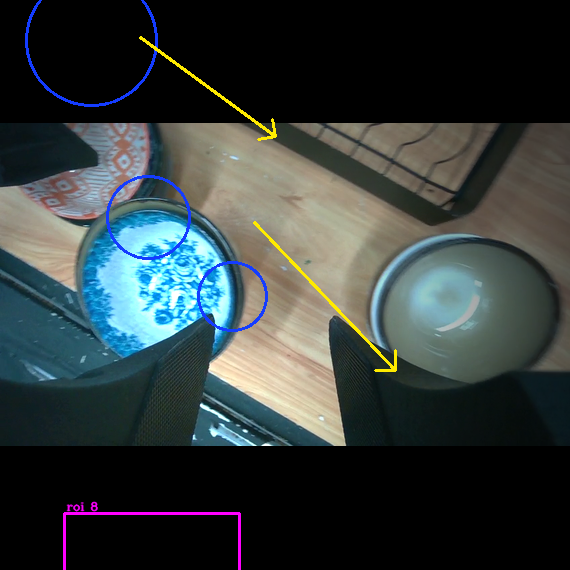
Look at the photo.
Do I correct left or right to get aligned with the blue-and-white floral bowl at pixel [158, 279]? left
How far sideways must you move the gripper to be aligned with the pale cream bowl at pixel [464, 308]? right by 6.1 inches
